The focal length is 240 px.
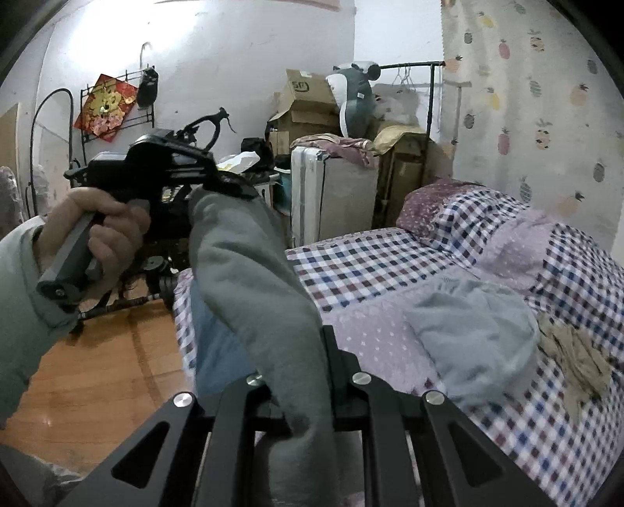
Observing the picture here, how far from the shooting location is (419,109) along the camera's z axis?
46.96 inches

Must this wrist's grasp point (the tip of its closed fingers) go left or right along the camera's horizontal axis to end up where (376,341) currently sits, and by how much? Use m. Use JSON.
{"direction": "right", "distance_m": 0.137}

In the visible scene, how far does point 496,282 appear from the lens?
613 millimetres

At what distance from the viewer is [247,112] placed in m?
1.387

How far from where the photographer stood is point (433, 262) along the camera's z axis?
0.731 metres

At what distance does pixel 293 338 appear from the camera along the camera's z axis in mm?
100

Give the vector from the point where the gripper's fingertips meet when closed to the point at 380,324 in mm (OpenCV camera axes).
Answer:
(155, 80, 370)

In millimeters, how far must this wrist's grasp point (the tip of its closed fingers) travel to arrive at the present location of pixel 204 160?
220

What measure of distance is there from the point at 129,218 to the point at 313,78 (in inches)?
63.09

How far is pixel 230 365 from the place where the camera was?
387 mm

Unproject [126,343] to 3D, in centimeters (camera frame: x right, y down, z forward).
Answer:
(-100.9, 40.2, 102.0)

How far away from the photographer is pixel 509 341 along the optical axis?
32.0cm

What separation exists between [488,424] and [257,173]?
1.644 metres

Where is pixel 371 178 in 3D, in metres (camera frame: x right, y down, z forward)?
(0.349, -0.507, 1.232)

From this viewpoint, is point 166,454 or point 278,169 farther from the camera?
point 278,169

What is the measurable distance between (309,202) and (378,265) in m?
0.675

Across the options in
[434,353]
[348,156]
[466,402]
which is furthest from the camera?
[348,156]

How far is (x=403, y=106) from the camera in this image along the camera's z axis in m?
1.236

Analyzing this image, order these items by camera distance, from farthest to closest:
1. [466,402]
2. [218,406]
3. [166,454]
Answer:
[466,402] > [218,406] > [166,454]

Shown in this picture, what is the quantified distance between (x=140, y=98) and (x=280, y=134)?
3.381 ft

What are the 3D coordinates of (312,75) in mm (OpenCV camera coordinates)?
(30, -1281, 1201)

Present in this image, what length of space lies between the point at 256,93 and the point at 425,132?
1162mm

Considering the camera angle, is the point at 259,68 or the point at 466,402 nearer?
the point at 466,402

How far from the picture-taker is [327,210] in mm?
1229

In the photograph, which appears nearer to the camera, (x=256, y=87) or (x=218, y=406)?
(x=218, y=406)

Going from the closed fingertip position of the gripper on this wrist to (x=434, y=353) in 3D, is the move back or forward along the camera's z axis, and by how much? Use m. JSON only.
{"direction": "forward", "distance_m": 0.267}

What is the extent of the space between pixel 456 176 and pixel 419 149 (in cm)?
28.1
